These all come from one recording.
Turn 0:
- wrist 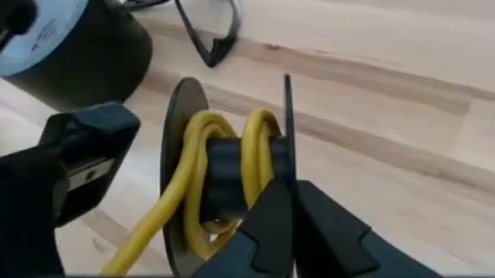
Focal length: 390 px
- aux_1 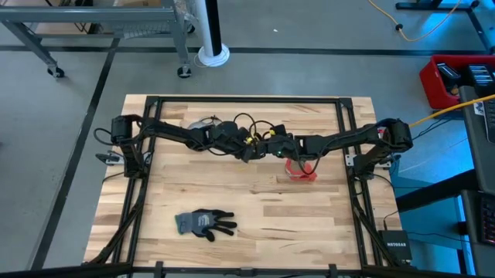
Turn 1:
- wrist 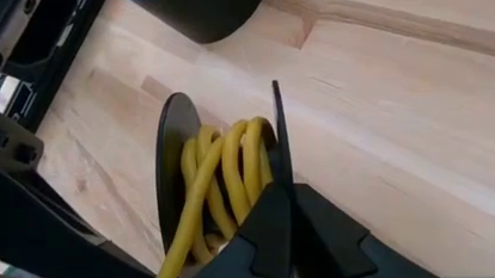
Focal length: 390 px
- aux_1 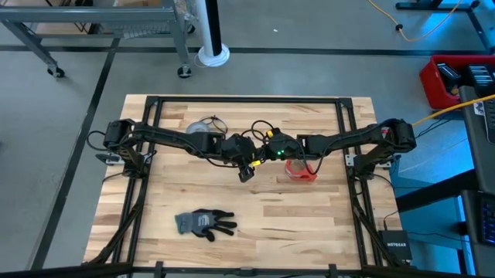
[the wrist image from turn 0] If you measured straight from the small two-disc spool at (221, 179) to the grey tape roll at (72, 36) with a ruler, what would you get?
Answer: roughly 20.3 cm
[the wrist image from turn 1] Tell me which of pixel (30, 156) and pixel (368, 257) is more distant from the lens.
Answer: pixel (30, 156)
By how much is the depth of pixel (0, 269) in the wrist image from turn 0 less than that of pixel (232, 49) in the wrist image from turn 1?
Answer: 22.2 cm
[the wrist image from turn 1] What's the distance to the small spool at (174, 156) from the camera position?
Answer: roughly 11.4 cm
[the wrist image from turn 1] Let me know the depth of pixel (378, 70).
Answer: roughly 23.6 cm
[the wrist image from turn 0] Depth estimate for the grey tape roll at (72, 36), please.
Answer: roughly 26.5 cm
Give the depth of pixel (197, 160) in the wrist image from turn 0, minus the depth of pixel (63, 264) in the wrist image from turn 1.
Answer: 2.2 cm
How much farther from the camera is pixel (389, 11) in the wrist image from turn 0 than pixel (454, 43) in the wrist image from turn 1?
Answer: 4.0 cm
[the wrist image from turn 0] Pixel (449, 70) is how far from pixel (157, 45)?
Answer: roughly 23.0 cm
